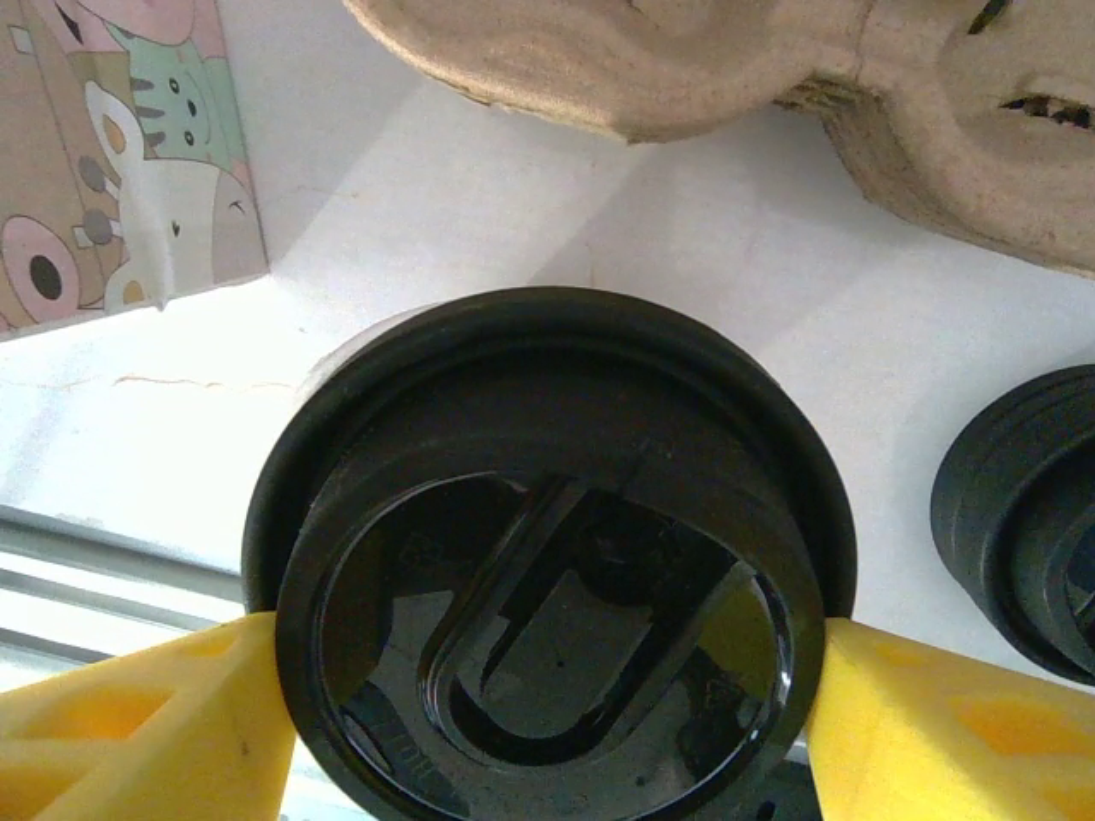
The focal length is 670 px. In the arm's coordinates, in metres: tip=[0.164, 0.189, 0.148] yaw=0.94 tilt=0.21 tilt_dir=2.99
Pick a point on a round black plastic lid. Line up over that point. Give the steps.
Round black plastic lid: at (548, 565)
Going straight down, the gripper lands at: (553, 650)
Error right in the picture ≈ 0.000 m
Error up in the picture ≈ 0.017 m
Picture right, in the arm's axes = (cos(yaw), sin(yaw)) = (cos(0.94), sin(0.94)) = (0.590, 0.808)
Picture up, in the arm's axes = (-sin(yaw), cos(yaw)) = (-0.808, 0.590)
Move = error right · picture right + error up · picture up = 0.000 · (0.590, 0.808) + 0.017 · (-0.808, 0.590) = (-0.014, 0.010) m
Target = tip + move = (0.164, 0.189) + (-0.014, 0.010) = (0.150, 0.199) m
Distance to move = √((-0.014)² + 0.010²) = 0.017 m
Already lined up (within 0.02 m)? 0.017 < 0.02, so yes
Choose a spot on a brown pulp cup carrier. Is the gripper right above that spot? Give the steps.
Brown pulp cup carrier: at (770, 67)
Going straight down, the gripper lands at: (553, 650)
Error right in the picture ≈ 0.033 m
Error up in the picture ≈ 0.084 m
Picture right, in the arm's axes = (cos(yaw), sin(yaw)) = (cos(0.94), sin(0.94)) = (0.590, 0.808)
Picture up, in the arm's axes = (-sin(yaw), cos(yaw)) = (-0.808, 0.590)
Move = error right · picture right + error up · picture up = 0.033 · (0.590, 0.808) + 0.084 · (-0.808, 0.590) = (-0.048, 0.076) m
Target = tip + move = (0.164, 0.189) + (-0.048, 0.076) = (0.116, 0.265) m
Distance to move = √((-0.048)² + 0.076²) = 0.090 m
Lined up (within 0.02 m)? 0.090 ≥ 0.02, so no
